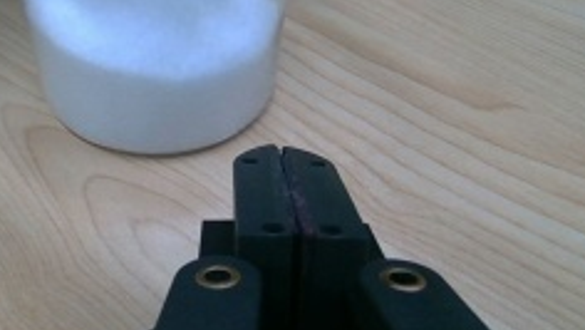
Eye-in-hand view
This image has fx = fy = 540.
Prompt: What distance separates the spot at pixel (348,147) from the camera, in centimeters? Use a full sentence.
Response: The camera sees the spot at pixel (348,147) at a depth of 17.5 cm.

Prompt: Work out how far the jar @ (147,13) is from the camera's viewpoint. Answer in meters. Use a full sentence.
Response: The camera sees the jar @ (147,13) at a depth of 0.127 m.

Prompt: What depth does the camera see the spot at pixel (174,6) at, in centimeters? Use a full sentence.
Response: The spot at pixel (174,6) has a depth from the camera of 12.7 cm.

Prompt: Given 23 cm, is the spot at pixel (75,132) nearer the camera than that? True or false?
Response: true

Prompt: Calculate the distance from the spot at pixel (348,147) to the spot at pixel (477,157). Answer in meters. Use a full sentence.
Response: From the spot at pixel (348,147) to the spot at pixel (477,157) it is 0.042 m.

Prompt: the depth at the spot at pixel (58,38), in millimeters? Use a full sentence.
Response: The spot at pixel (58,38) is at a depth of 134 mm.

